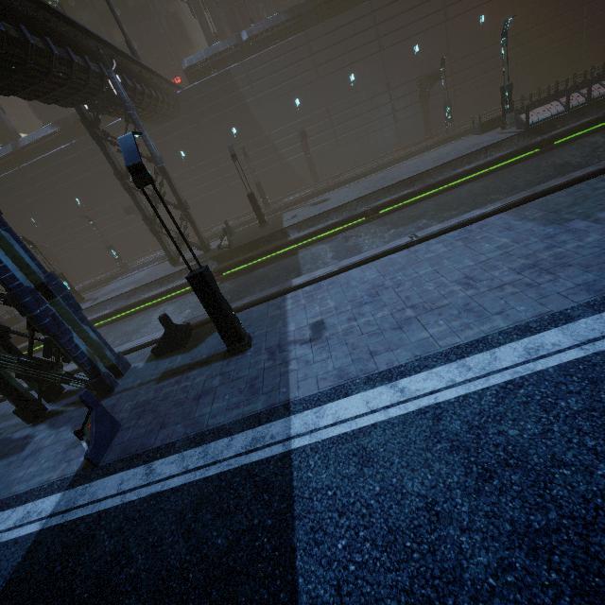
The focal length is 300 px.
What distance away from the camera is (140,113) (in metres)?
22.6

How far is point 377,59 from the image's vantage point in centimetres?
2775

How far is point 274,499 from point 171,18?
167 feet

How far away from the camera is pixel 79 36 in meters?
14.5

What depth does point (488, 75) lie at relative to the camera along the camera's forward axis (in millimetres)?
28703

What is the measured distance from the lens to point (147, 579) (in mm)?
4164

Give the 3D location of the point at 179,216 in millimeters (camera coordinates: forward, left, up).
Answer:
(32781, 13369, 9373)

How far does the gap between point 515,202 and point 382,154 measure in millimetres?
23385

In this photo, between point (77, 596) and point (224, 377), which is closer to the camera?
point (77, 596)

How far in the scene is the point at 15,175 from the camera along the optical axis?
29844 mm

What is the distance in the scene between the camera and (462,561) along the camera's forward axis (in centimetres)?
317

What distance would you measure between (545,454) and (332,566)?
291cm

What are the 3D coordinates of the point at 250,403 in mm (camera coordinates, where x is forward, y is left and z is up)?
(6457, 1120, -2149)

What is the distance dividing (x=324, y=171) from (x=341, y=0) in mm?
13652

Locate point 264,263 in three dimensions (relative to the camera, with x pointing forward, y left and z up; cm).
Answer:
(1827, 231, 237)

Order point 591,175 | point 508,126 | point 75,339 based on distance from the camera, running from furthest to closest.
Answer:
point 508,126 → point 591,175 → point 75,339

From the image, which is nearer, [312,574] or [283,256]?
[312,574]

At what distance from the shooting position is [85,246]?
33.4 meters

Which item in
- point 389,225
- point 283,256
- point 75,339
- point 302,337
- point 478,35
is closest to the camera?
point 302,337

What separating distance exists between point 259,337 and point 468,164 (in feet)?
56.9

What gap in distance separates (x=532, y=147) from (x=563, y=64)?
22.5 metres

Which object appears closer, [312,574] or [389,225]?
[312,574]

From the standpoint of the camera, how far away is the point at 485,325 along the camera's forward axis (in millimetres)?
5852
